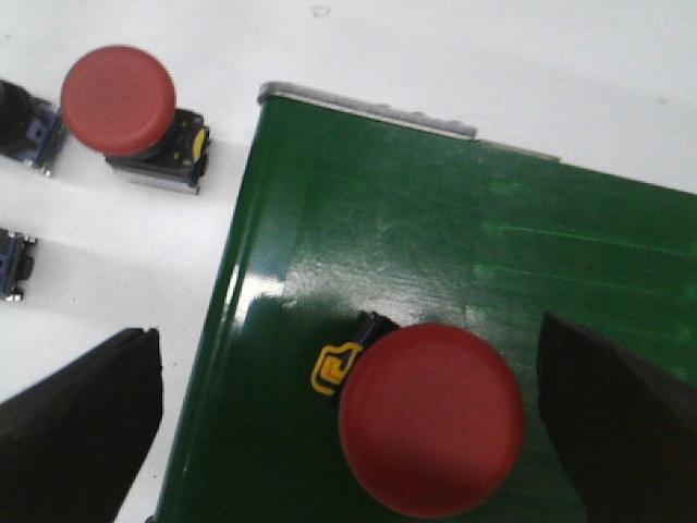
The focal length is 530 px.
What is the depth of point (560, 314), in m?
0.190
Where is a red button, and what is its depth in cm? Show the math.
Pixel: (431, 418)
Edges: (340, 420), (523, 420)
Apparent size = 523 - 340 = 183 px
Real size ≈ 4.4 cm
Distance = focal length × real size / apparent size = 530 × 4.4 / 183 = 12.7 cm
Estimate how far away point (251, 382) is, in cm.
18.0
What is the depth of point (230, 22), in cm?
26.9
